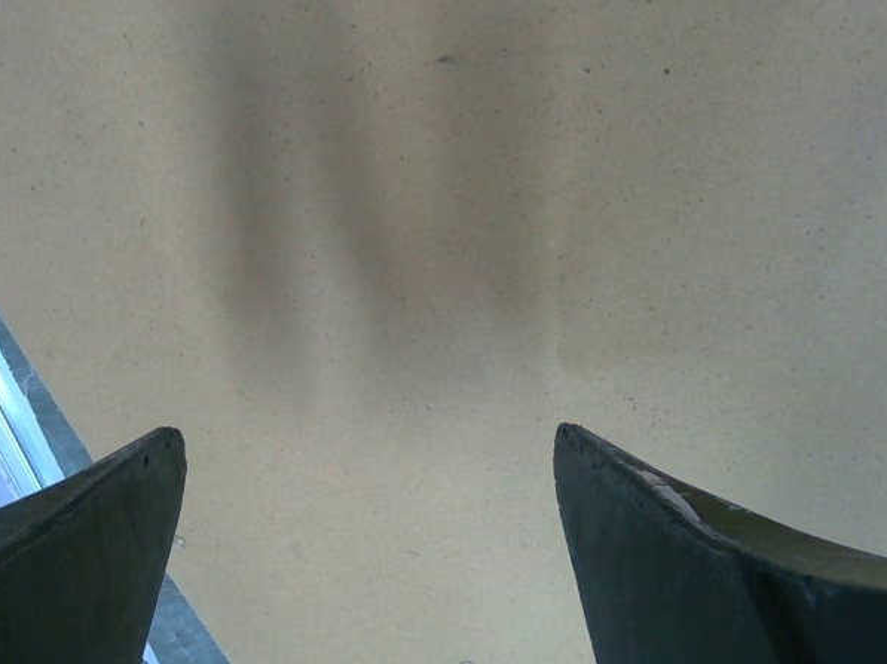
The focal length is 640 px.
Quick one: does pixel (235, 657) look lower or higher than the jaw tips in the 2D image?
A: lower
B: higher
A: lower

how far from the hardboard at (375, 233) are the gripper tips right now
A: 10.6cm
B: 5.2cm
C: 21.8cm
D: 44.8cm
B: 5.2cm

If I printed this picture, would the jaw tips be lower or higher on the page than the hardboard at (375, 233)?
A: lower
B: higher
A: lower

